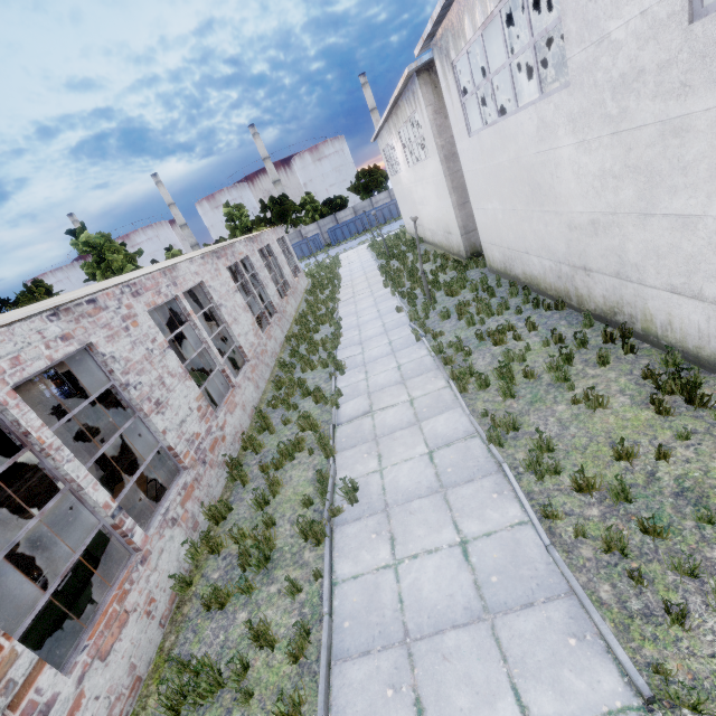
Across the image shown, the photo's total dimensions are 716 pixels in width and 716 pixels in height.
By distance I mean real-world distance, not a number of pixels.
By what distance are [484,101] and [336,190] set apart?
73662 millimetres

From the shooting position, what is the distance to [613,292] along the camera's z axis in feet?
24.8

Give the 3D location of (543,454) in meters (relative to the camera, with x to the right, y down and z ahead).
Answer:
(3.00, 1.57, 5.80)

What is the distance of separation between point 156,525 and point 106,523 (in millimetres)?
914

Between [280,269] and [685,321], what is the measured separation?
21.0 meters

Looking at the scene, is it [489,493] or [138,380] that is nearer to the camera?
[489,493]

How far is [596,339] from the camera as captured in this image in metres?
7.93

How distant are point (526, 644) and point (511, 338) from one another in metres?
7.00

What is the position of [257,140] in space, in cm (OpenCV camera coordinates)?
(-2098, -4559, 7500)

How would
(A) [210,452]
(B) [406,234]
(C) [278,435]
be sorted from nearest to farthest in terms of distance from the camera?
(A) [210,452]
(C) [278,435]
(B) [406,234]

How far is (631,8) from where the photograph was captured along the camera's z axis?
4.89 m

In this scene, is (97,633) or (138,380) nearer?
(97,633)

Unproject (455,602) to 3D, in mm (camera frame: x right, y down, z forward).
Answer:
(1206, 3011, 4410)

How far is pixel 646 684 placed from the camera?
3121 mm

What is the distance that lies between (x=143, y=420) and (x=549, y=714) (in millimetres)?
7429

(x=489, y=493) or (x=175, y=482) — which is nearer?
(x=489, y=493)

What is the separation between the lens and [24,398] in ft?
25.7

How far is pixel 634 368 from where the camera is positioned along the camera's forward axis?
264 inches

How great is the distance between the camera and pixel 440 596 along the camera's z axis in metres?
4.54

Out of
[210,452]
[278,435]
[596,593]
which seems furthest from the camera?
[278,435]

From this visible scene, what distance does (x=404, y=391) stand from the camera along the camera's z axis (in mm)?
9188

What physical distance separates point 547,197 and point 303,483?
8695 millimetres

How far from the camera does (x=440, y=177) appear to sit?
16.3 metres
